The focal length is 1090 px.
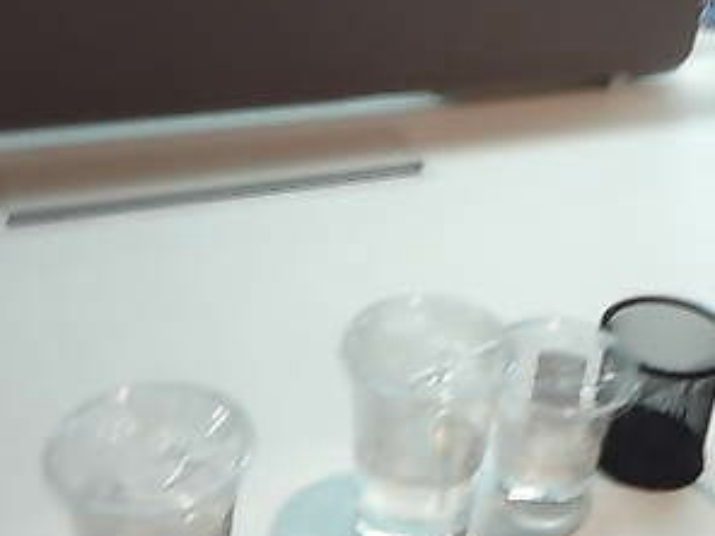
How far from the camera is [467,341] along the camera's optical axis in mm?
608

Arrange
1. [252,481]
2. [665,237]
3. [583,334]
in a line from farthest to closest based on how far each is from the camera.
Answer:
[665,237] → [252,481] → [583,334]

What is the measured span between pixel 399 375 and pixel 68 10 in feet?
1.96

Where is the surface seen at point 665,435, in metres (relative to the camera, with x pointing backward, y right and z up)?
(-0.701, 0.200, -0.111)

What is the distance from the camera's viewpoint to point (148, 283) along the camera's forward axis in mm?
910

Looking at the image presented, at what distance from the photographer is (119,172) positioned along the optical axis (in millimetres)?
1067

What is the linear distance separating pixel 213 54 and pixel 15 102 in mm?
182

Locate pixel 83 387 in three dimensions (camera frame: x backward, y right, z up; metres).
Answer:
(-0.801, -0.184, -0.081)

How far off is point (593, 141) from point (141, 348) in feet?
1.88

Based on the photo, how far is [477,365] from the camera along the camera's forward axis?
0.59 meters

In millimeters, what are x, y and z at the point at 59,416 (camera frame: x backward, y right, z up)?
(-775, -193, -97)

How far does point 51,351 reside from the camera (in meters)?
0.83

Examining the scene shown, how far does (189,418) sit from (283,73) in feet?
2.06

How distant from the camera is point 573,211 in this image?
1.04 m

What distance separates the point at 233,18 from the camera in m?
1.09

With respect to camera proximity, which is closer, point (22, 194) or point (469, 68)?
point (22, 194)

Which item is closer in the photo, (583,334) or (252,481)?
(583,334)

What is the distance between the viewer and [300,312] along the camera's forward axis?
2.901 feet

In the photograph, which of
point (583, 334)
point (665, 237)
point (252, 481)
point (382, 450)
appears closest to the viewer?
point (382, 450)

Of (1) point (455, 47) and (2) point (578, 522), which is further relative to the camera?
(1) point (455, 47)

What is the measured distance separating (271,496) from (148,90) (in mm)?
525

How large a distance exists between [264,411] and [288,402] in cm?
1.8

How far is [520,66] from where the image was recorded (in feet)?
4.07
